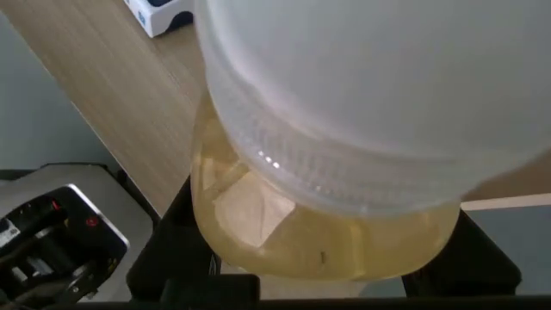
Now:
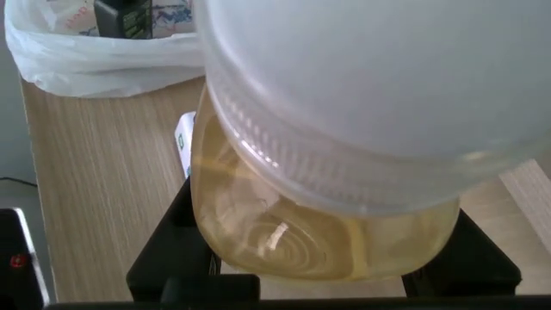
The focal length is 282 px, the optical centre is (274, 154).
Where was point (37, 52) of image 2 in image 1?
out of view
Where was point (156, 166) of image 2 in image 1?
[120, 28]
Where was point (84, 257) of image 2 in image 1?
[93, 94]
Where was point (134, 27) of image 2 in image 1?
out of view
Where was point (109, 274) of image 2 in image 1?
[114, 101]
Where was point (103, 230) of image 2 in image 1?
[99, 76]
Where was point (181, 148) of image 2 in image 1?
[132, 8]
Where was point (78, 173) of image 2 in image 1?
[64, 44]
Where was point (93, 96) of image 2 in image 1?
out of view
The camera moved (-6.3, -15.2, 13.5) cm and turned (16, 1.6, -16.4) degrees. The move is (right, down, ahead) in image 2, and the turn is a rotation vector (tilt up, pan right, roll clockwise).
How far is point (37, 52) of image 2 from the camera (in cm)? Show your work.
Match in image 1: out of view, so can't triangulate
Estimated depth: about 30.0 cm
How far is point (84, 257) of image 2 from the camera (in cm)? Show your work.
Match in image 1: (93, 94)
Lens distortion: small
Without the rotation = (93, 94) rotated by (-16, -1.6, 16.4) degrees = (103, 124)
Parallax in y = 124 - 257 = -133 px
Pixels from centre = 124 - 154 = -30 px
Depth = (focal length * move down - pixels from centre * move ahead) / parallax = (282 * (-15.2) - (-30) * 13.5) / (-133) = (-4286.4 - (-405)) / (-133) = -3881.4 / (-133) = 29.2 cm
